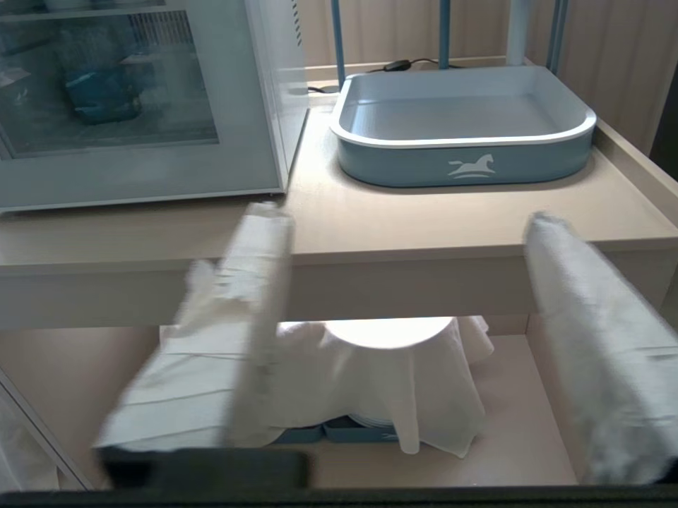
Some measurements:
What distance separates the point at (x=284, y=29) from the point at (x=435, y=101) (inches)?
They're about 12.8 inches apart.

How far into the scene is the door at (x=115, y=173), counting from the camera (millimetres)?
Roughly 556 millimetres.

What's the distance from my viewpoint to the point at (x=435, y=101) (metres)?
Somewhere near 0.809 metres.

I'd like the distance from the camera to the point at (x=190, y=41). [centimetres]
Maybe 47.1 centimetres.

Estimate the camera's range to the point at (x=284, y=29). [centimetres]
The depth is 59.0 centimetres.

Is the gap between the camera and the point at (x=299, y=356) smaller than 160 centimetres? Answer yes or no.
Yes

